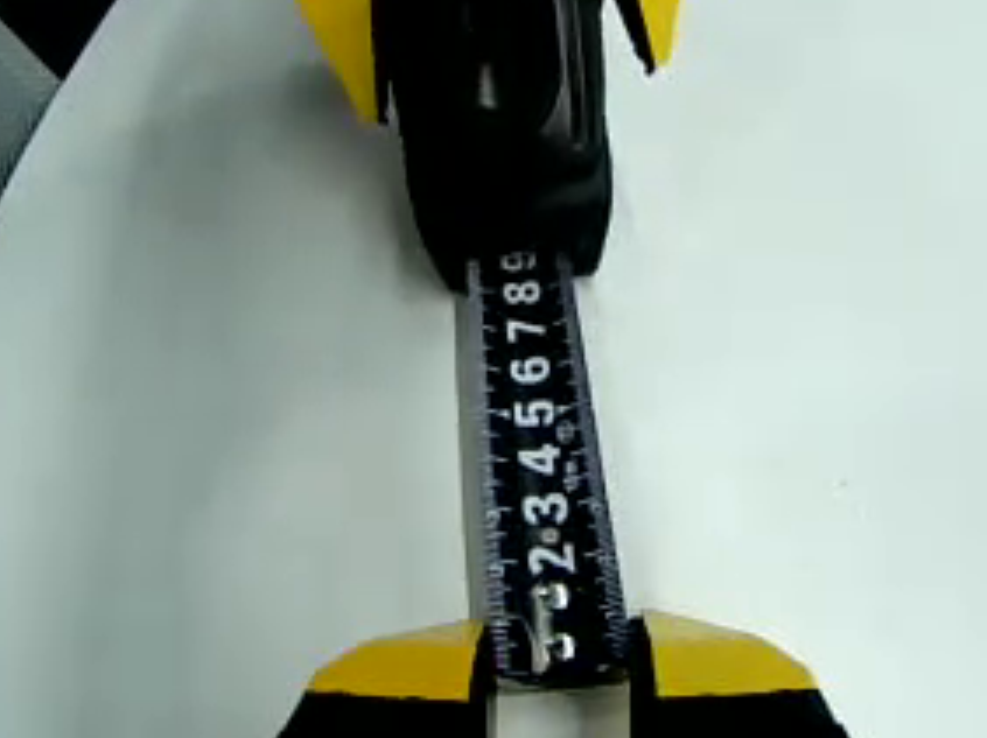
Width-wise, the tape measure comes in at 0.023 m.
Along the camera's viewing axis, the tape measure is 0.131 m out.
